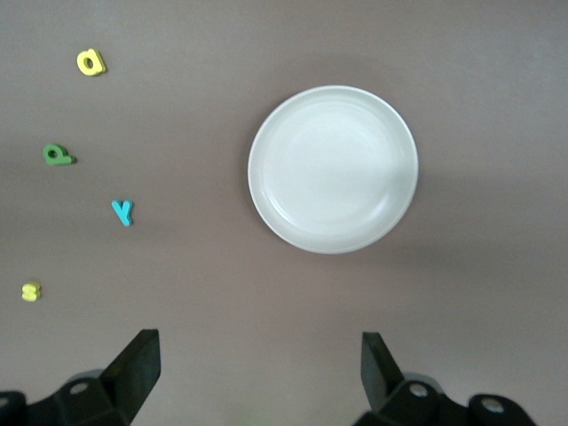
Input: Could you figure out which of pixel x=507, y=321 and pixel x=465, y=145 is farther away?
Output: pixel x=507, y=321
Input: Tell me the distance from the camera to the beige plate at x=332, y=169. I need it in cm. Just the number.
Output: 41.9
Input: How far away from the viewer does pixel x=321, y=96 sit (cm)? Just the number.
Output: 38.3
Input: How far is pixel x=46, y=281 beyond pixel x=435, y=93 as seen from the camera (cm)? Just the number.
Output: 8.5
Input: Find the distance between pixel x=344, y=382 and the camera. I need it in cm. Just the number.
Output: 52.3
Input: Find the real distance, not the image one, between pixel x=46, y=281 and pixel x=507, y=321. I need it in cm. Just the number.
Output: 65.5
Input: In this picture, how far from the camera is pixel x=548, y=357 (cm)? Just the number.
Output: 50.1
